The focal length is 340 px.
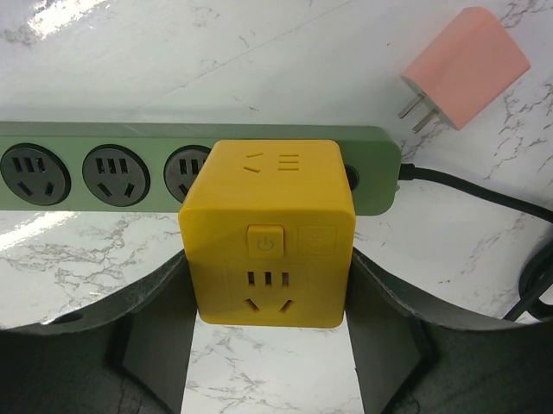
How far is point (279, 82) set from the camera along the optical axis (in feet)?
0.62

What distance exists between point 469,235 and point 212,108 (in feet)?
0.64

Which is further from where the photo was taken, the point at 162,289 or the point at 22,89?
the point at 22,89

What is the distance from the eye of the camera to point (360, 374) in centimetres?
11.6

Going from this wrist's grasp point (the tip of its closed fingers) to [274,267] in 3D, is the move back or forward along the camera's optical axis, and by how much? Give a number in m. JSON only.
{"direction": "back", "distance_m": 0.028}

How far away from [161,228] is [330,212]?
0.16 meters

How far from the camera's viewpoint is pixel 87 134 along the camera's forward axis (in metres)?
0.18

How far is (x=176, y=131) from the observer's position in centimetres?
18.7

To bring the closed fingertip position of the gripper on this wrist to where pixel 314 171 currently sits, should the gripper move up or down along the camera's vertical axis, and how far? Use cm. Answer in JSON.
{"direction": "up", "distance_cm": 3.5}

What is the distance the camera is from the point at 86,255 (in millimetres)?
246

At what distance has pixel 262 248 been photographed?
0.12m

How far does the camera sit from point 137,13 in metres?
0.17

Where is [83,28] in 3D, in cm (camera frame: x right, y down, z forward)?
(-10.2, -9.6, 17.8)

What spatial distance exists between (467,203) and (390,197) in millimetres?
72

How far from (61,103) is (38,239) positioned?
10.5cm

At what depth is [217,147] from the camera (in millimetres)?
149

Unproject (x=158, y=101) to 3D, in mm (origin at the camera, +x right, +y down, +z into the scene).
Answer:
(-68, -62, 195)

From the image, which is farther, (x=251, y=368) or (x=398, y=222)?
(x=251, y=368)

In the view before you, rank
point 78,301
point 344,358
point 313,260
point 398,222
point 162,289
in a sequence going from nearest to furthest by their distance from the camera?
point 162,289
point 313,260
point 398,222
point 78,301
point 344,358

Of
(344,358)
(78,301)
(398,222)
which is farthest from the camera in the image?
(344,358)

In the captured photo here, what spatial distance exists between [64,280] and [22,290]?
38 mm

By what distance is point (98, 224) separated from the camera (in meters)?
0.23

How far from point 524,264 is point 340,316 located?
196mm

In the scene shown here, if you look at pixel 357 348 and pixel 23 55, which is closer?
pixel 357 348

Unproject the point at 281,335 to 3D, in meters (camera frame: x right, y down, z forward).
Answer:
(0.005, 0.107, 0.282)

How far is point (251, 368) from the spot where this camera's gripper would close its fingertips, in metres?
0.20

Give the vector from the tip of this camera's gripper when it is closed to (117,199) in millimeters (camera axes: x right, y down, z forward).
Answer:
(-87, -25, 41)
